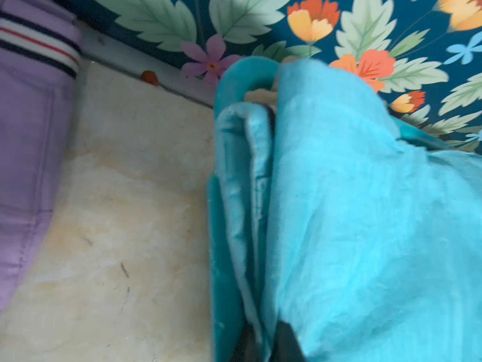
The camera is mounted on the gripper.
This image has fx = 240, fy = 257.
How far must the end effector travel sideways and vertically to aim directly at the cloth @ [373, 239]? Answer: Right by 0.060 meters and up by 0.004 meters.
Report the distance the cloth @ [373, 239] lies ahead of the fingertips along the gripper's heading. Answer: 0.054 meters.
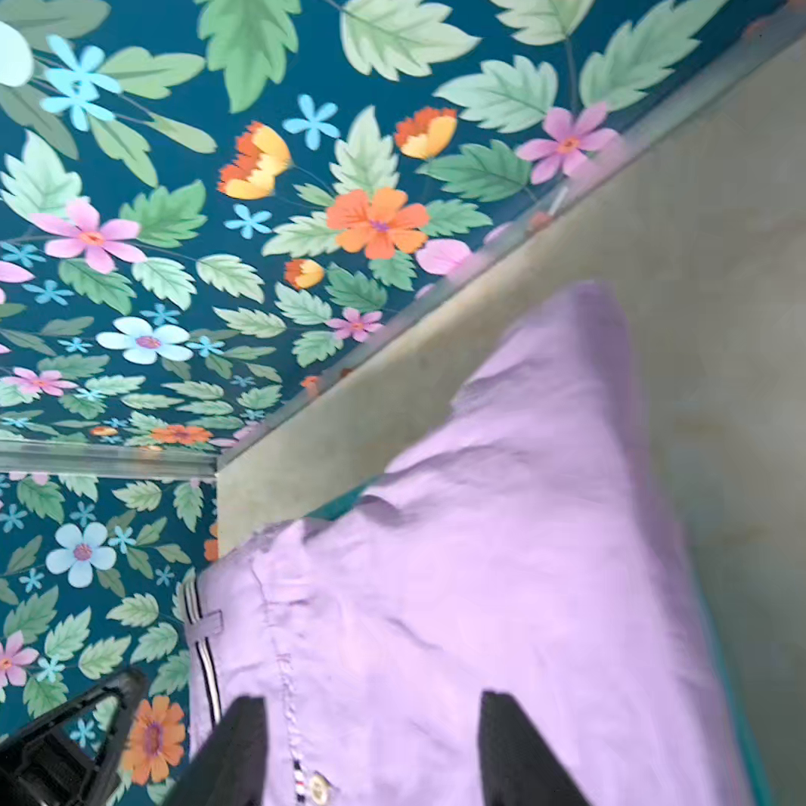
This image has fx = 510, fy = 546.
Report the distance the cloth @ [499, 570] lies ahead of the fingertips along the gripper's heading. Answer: 0.083 meters.
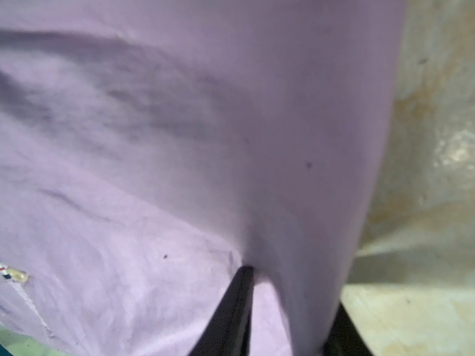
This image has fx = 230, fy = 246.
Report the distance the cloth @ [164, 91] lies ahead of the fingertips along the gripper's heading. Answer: 0.008 meters.
